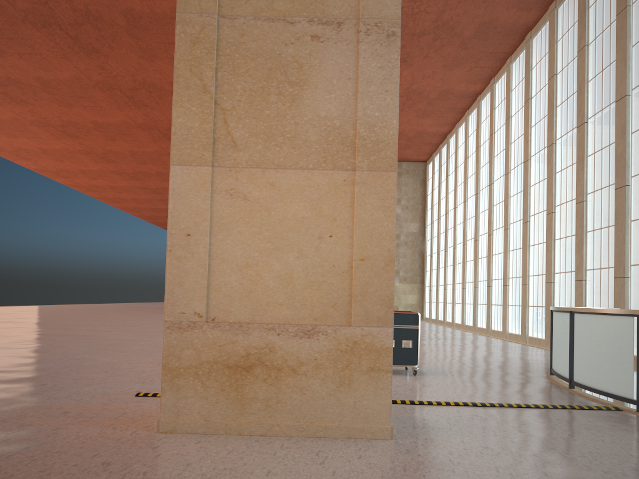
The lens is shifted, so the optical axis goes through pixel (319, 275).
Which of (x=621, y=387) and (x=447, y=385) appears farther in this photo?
(x=447, y=385)

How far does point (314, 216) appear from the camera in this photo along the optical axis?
735 centimetres

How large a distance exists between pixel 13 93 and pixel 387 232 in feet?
152

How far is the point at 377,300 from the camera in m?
7.27

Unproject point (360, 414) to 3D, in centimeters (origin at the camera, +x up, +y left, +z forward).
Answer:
(-181, -54, 721)

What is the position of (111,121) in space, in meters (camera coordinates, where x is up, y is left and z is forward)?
(14.05, 19.00, 50.42)

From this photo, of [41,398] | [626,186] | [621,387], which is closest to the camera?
[41,398]

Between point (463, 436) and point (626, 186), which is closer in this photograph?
point (463, 436)

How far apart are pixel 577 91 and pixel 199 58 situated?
23.0 m

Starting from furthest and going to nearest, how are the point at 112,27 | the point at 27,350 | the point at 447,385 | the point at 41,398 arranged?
the point at 112,27, the point at 27,350, the point at 447,385, the point at 41,398

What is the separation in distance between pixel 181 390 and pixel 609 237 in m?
20.6

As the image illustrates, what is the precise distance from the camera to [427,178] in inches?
2396

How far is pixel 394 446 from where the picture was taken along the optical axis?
22.4 ft

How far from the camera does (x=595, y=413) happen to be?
9301mm

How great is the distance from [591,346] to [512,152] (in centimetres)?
2588

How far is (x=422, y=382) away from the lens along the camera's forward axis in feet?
40.6

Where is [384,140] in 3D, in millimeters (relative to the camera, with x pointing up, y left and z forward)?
(1808, -861, 7357)

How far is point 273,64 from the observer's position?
292 inches

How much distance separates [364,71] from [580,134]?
2112 cm

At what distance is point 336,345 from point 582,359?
21.7ft

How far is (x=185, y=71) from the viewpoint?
7.39 meters

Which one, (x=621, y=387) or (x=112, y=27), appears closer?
(x=621, y=387)

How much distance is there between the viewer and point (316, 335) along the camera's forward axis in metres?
7.25
